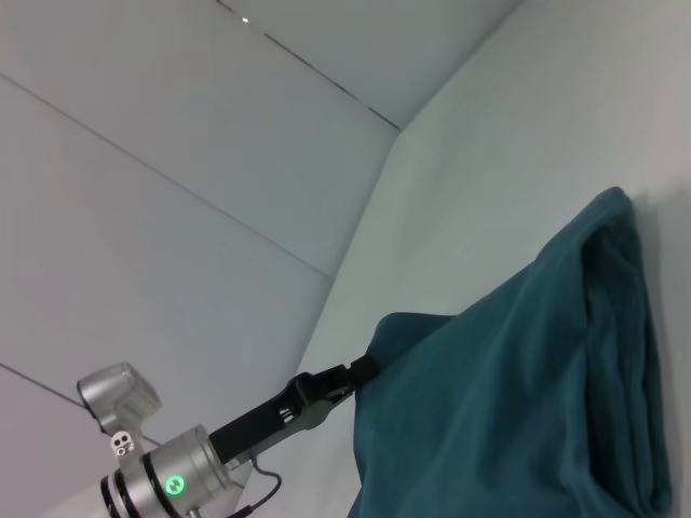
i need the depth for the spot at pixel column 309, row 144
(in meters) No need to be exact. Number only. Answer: 1.22
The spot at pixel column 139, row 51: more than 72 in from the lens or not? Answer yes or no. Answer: no
